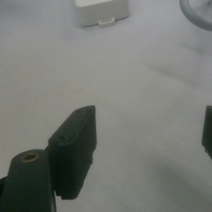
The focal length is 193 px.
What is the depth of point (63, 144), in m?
0.07
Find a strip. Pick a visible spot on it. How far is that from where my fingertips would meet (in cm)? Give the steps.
Where the fingertips would meet: at (148, 117), depth ≈ 11.2 cm
Strip: at (102, 11), depth ≈ 24.9 cm
Forward = object depth - fingertip depth = 24.9 - 11.2 = 13.7 cm
Right of the fingertips ≈ -4.8 cm
Down from the fingertips ≈ -12.9 cm
Straight-line distance = sqrt(forward^2 + right^2 + down^2) = sqrt(13.7^2 + (-4.8)^2 + (-12.9)^2) = 19.4 cm
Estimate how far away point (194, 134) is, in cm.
15.0
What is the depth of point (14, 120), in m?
0.17
